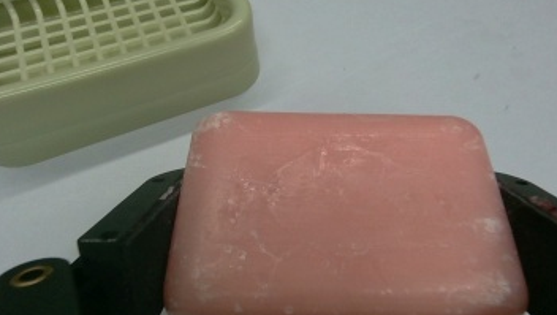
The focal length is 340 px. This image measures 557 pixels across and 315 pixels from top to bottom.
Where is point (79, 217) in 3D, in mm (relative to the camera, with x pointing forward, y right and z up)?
(131, -74, -22)

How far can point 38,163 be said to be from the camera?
143mm

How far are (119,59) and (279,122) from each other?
0.257 ft

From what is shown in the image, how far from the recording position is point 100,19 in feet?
0.556

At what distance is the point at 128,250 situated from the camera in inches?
2.49

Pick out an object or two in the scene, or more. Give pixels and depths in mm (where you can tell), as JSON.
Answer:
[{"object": "soap dish", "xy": [83, 65]}, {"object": "pink soap bar", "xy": [344, 223], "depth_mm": 71}]

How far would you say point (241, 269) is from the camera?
0.067 metres

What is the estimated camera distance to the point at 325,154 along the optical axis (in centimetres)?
7.9

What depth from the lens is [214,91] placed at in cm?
15.5

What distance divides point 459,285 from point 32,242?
138 mm

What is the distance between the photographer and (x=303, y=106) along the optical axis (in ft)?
0.525

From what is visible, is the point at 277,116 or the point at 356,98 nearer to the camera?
the point at 277,116

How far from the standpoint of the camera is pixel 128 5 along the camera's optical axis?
0.564 feet

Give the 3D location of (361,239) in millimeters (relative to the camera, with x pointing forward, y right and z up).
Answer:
(69, 17, -17)

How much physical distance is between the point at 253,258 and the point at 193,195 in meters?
0.020

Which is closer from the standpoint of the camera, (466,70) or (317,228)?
(317,228)

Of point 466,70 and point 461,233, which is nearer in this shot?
point 461,233

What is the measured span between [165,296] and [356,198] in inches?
1.73
